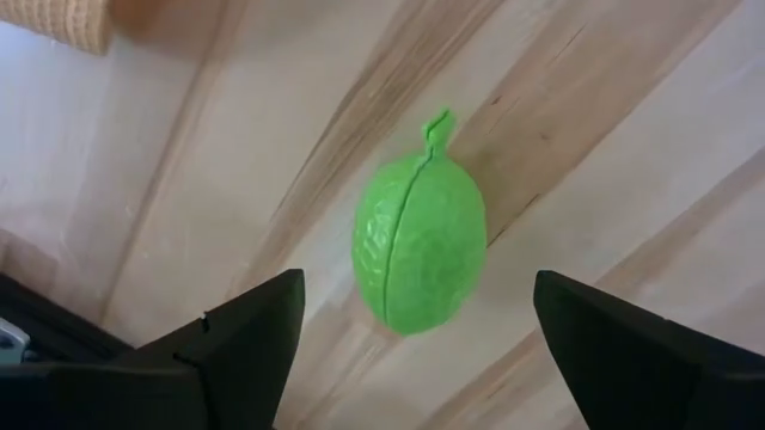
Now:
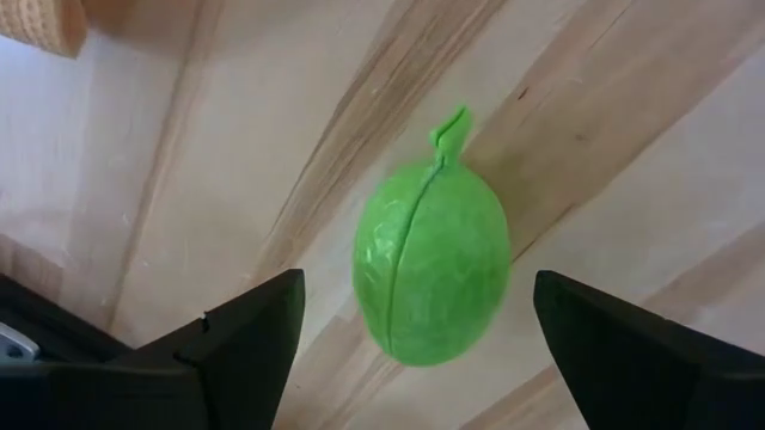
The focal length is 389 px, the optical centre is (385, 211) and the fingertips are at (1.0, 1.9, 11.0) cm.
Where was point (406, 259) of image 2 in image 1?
[401, 232]
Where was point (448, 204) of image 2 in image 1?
[436, 187]
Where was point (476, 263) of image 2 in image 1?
[459, 238]
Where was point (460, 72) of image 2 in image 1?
[444, 81]
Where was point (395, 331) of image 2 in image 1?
[390, 299]
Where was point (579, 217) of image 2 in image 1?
[544, 205]
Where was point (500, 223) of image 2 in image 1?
[479, 205]
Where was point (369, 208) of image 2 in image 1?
[369, 190]
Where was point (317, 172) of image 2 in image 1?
[317, 166]
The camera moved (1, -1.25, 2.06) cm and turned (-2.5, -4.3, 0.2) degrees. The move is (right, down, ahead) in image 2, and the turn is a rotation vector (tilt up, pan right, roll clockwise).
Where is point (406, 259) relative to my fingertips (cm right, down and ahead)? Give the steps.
Same point in image 1: (401, 232)
Lens distortion: small
Without the rotation = (401, 232) rotated by (2.5, 4.3, -0.2) degrees = (430, 215)
Parallax in y = 215 - 259 = -44 px
Pixels from centre = 215 - 211 = 4 px
Depth = (focal length * move down - pixels from centre * move ahead) / parallax = (389 * (-1.25) - 4 * 2.06) / (-44) = (-486.25 - 8.24) / (-44) = -494.49 / (-44) = 11.2 cm
Right of the camera = (x - centre x) * depth / focal length = (406 - 385) * 11.2 / 389 = 0.6 cm
Down from the camera = (y - centre y) * depth / focal length = (259 - 211) * 11.2 / 389 = 1.4 cm
Offset = (right, down, depth) - fingertips = (0.6, 1.4, 11.2) - (1.0, 1.9, 11.0) = (-0.4, -0.5, 0.2) cm
Is that point where the fingertips would close? yes
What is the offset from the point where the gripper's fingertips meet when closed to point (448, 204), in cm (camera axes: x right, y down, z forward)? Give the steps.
Same point in image 1: (436, 187)
Lens distortion: small
Without the rotation = (436, 187) rotated by (2.5, 4.3, -0.2) degrees = (466, 169)
Parallax in y = 169 - 204 = -35 px
Pixels from centre = 169 - 211 = -42 px
Depth = (focal length * move down - pixels from centre * move ahead) / parallax = (389 * (-1.25) - (-42) * 2.06) / (-35) = (-486.25 - (-86.52)) / (-35) = -399.73 / (-35) = 11.4 cm
Right of the camera = (x - centre x) * depth / focal length = (448 - 385) * 11.4 / 389 = 1.8 cm
Down from the camera = (y - centre y) * depth / focal length = (204 - 211) * 11.4 / 389 = -0.2 cm
Offset = (right, down, depth) - fingertips = (1.8, -0.2, 11.4) - (1.0, 1.9, 11.0) = (0.8, -2.1, 0.4) cm
Is that point where the fingertips would close? no
